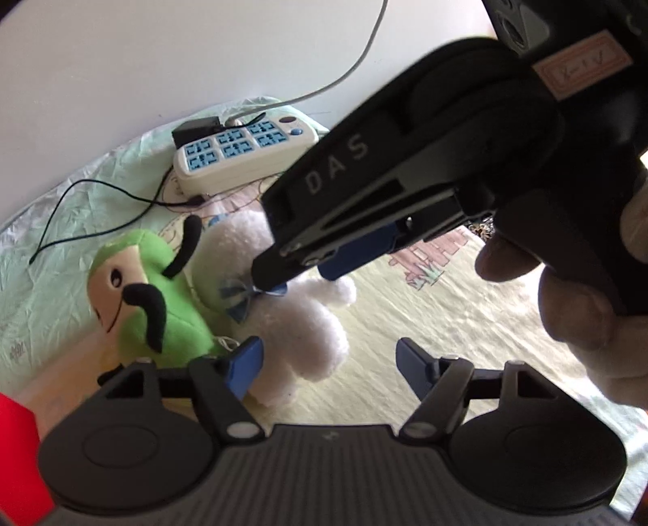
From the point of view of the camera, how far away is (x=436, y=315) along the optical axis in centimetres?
20.9

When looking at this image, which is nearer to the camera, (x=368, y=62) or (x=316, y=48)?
(x=316, y=48)

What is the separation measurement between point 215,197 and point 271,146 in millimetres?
81

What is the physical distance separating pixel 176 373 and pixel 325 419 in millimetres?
106

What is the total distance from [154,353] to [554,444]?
6.49 inches

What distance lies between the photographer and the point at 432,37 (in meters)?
0.598

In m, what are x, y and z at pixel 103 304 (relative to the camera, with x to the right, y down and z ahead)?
(-0.138, 0.022, 0.141)

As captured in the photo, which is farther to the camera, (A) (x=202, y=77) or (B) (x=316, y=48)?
(B) (x=316, y=48)

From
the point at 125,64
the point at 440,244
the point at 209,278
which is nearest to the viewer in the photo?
the point at 209,278

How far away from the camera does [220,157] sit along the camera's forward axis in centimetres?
28.9

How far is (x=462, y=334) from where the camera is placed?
0.652 ft

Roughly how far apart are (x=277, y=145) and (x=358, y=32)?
44.0 centimetres

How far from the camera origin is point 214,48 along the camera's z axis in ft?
1.242

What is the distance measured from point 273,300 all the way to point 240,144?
22.5 cm

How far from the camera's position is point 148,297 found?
122mm

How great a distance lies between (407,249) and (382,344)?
91 mm

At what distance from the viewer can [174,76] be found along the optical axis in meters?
0.373

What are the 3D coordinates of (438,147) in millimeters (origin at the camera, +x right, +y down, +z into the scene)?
(20, -24, 53)

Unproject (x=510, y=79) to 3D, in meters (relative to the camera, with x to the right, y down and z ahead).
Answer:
(0.033, -0.035, 0.041)

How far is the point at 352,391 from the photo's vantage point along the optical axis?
0.175 metres

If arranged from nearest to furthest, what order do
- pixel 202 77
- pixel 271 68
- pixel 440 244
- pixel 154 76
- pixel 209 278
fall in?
pixel 209 278, pixel 440 244, pixel 154 76, pixel 202 77, pixel 271 68

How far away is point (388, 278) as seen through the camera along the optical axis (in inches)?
9.11
